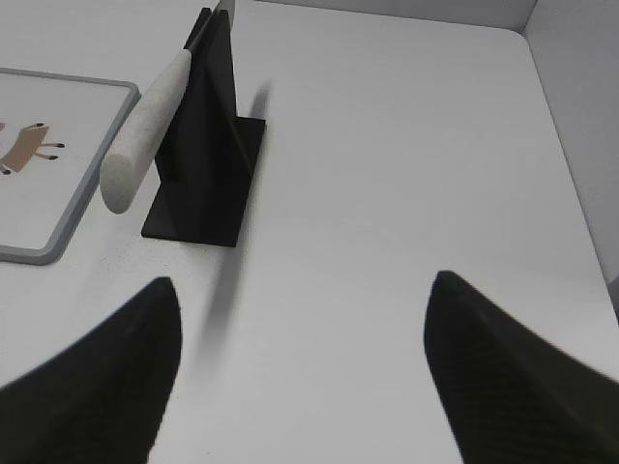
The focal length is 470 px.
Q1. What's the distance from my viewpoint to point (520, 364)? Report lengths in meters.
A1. 0.079 m.

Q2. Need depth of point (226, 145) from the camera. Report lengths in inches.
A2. 15.9 in.

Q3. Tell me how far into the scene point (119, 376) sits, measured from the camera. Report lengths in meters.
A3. 0.083 m.

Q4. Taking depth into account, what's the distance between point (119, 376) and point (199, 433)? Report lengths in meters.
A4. 0.244 m.

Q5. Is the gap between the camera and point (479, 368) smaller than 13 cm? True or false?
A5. True.

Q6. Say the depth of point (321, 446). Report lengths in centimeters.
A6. 29.8 cm.

